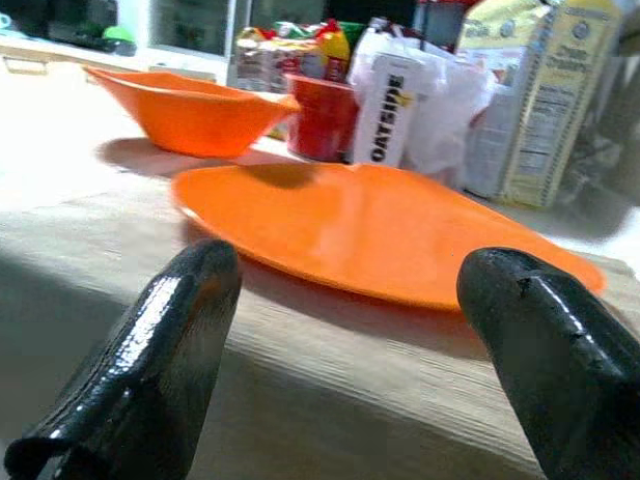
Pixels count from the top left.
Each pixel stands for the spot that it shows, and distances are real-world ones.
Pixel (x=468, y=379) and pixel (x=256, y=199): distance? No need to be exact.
17 centimeters
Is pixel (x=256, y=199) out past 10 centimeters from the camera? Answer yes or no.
yes
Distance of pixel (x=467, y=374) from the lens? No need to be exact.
14 centimeters
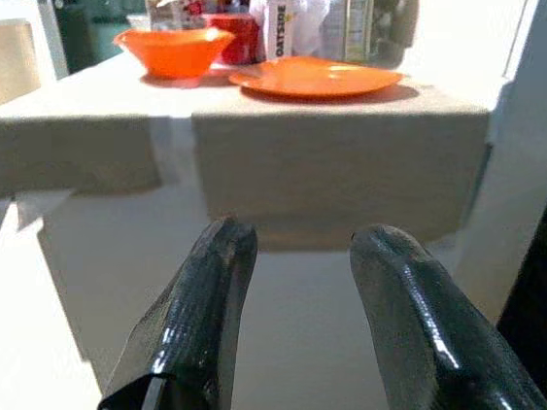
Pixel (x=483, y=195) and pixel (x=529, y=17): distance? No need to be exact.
20 centimeters
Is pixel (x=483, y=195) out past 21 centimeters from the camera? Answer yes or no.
yes
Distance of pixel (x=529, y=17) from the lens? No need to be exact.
40 centimeters
